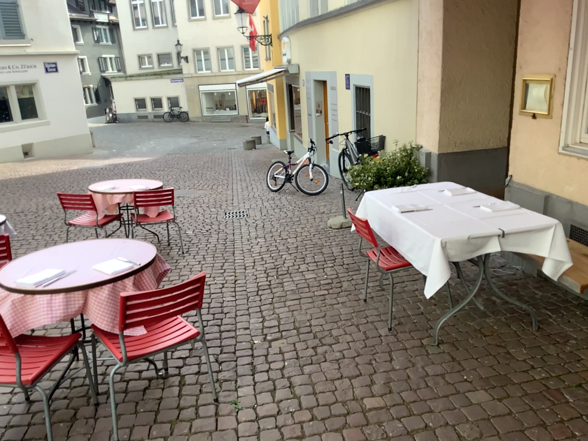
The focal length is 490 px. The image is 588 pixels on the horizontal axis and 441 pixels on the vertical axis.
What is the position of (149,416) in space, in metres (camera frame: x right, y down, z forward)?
(-0.71, 1.00, 2.49)

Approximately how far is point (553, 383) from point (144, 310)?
2105mm

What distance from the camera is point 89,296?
238 cm

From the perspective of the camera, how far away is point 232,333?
3461 mm

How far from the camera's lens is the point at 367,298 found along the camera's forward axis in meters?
3.79

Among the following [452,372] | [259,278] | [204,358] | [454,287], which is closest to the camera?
[452,372]

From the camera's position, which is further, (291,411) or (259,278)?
(259,278)

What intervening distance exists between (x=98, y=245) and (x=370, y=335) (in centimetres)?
181

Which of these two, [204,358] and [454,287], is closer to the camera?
[204,358]

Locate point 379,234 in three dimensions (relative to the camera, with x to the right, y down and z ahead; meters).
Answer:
(0.68, 0.10, 3.69)

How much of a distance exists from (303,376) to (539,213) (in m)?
2.15

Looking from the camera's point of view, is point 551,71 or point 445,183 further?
point 445,183

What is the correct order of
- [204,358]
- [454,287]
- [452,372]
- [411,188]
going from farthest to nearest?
[411,188] > [454,287] > [204,358] > [452,372]

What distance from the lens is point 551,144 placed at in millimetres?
3650

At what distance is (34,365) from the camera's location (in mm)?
2355

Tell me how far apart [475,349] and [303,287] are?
165 centimetres

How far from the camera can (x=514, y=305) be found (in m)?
3.40

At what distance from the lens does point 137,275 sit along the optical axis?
2.60m

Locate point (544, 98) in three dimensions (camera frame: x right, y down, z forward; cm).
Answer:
(193, -92, 368)

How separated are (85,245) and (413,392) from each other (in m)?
2.07

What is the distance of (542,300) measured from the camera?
11.2 ft

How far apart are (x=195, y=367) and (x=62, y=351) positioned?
84cm

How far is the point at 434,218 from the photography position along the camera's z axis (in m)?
3.05
